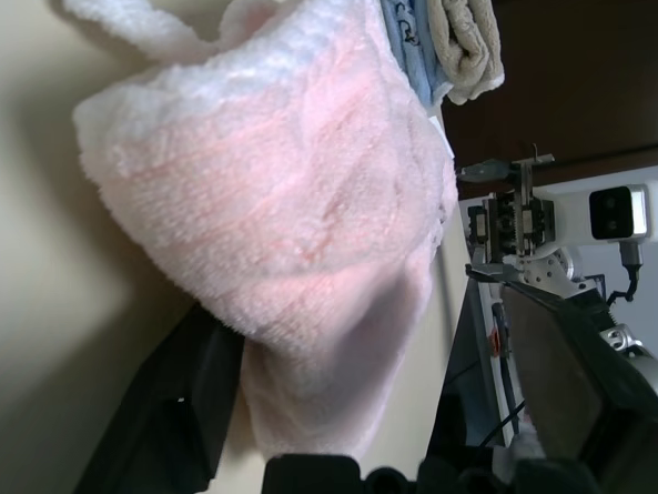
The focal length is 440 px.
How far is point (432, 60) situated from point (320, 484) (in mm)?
433

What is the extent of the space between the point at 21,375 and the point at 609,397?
101 millimetres

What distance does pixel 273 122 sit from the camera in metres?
0.082

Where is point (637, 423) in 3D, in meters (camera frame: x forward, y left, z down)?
(0.068, -0.049, 0.028)

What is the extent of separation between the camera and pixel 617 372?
76 mm

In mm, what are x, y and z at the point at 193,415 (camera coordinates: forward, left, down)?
(76, 24, 30)

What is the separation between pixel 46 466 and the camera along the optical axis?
3.11 inches

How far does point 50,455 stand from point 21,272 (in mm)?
34

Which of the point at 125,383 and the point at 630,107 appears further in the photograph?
the point at 630,107

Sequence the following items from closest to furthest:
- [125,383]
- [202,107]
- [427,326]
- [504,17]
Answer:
[202,107] < [125,383] < [427,326] < [504,17]

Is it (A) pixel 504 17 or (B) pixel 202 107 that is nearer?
(B) pixel 202 107

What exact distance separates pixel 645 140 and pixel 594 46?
51.8 cm

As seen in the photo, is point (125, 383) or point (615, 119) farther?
point (615, 119)

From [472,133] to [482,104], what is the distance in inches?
5.95

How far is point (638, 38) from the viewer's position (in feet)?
6.139

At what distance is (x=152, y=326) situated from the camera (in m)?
0.106

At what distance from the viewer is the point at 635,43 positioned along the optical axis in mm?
1883

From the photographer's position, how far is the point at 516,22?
199.0 centimetres

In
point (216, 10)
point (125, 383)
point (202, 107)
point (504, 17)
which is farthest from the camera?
point (504, 17)

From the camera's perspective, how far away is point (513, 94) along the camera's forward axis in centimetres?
212.6

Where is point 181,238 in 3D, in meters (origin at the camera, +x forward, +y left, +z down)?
(0.079, 0.026, -0.002)

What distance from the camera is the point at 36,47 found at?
88 mm

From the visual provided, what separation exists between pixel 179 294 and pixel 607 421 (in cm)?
9.8
